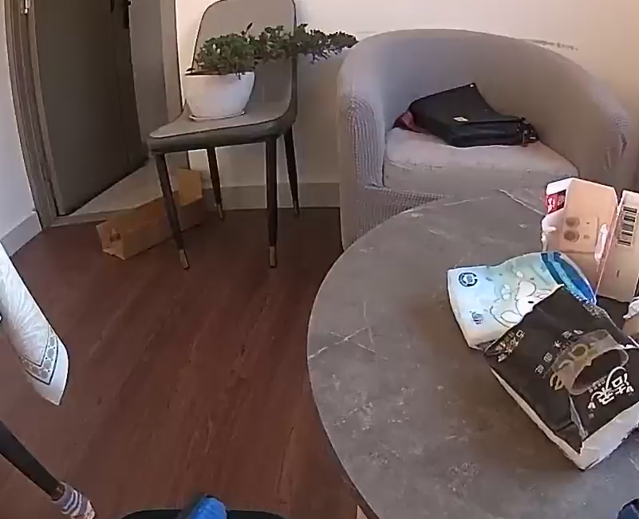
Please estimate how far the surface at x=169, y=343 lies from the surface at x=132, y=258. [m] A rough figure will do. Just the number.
0.6
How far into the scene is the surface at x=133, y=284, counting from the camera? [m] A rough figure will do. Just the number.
1.5
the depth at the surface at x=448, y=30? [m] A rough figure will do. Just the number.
1.5
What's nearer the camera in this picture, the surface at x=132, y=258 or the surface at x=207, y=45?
surface at x=207, y=45
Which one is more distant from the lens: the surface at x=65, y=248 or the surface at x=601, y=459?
surface at x=65, y=248
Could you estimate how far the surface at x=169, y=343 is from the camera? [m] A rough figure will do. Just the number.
1.2
